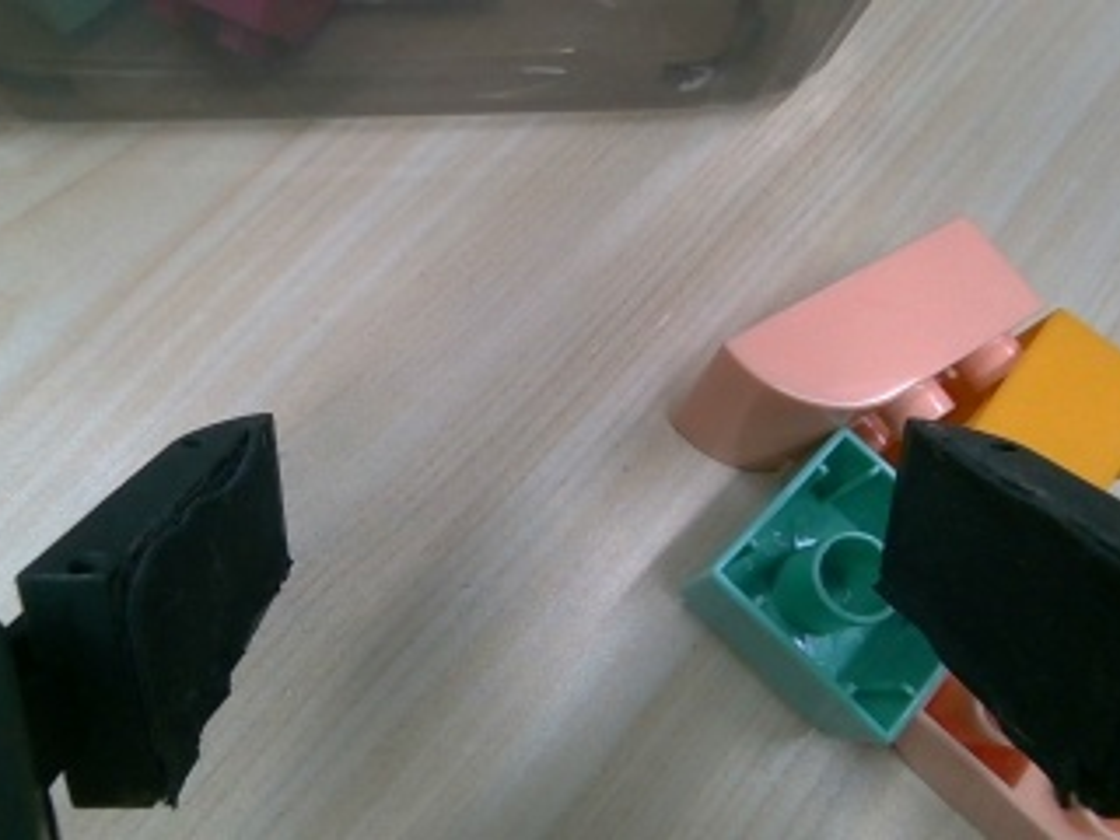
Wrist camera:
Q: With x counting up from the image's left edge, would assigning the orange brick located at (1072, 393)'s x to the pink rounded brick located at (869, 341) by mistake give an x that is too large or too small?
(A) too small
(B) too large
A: B
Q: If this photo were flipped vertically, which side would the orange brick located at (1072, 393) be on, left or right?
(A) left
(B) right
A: B
